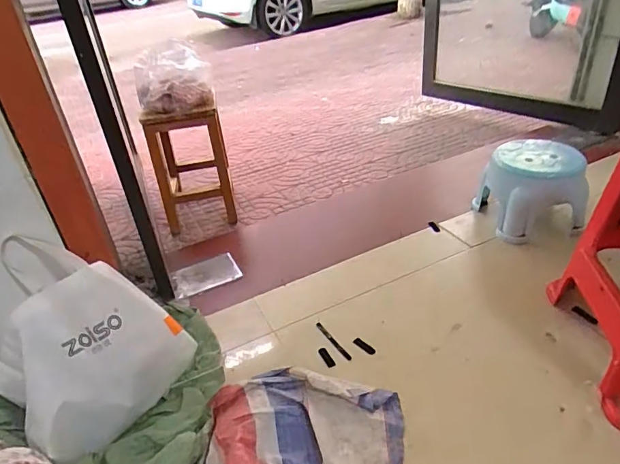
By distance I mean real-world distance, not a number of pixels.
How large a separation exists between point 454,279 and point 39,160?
3.092 feet

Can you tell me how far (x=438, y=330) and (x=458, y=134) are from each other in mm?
1313

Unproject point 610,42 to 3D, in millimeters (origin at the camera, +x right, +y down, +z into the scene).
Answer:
(1253, -790, 1894)

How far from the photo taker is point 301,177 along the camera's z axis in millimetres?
1721

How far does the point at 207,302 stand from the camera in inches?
51.08

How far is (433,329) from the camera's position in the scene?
3.341 ft

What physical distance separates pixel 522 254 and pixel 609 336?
1.040 ft

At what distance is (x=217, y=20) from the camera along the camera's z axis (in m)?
2.657

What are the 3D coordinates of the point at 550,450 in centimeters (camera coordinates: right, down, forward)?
(41.0, 37.2, 77.4)

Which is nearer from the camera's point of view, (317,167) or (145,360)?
(145,360)

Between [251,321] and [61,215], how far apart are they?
465 millimetres

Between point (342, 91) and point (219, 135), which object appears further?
point (342, 91)

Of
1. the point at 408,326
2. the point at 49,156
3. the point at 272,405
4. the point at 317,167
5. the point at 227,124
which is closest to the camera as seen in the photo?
the point at 49,156

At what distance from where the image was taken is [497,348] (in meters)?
0.964

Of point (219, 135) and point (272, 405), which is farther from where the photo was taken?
point (219, 135)

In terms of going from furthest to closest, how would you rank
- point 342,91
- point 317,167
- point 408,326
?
point 342,91 > point 317,167 > point 408,326

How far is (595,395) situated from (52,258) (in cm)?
101.2

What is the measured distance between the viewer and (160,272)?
42.43 inches

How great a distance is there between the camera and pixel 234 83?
2.514 m

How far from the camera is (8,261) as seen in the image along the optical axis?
796 millimetres

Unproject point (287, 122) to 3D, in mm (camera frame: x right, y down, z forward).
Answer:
(-108, -523, 2161)

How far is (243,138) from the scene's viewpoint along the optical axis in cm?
202.3

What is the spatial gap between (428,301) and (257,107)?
1.595 metres
